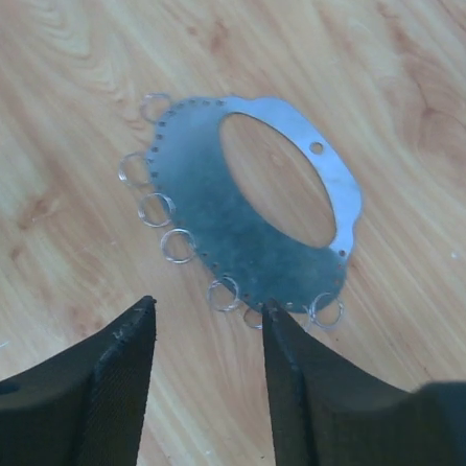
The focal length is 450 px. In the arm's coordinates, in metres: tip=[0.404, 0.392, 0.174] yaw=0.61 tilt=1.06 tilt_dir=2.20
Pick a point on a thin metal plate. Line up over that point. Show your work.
Thin metal plate: pixel (280, 269)
Spot straight below the gripper: (225, 321)
Error right in the picture: about 0.037 m
Error up in the picture: about 0.035 m
Picture right, in the arm's axes = (cos(yaw), sin(yaw)) = (cos(0.61), sin(0.61)) = (0.820, 0.573)
Picture up, in the arm's axes = (-sin(yaw), cos(yaw)) = (-0.573, 0.820)
Move = error right * picture right + error up * picture up = 0.037 * (0.820, 0.573) + 0.035 * (-0.573, 0.820) = (0.010, 0.050) m
Goal = tip + move = (0.404, 0.392) + (0.010, 0.050) = (0.414, 0.442) m
Distance to move = sqrt(0.010^2 + 0.050^2) = 0.051 m
Lined up before the move (within 0.02 m)? 0.051 >= 0.02, so no
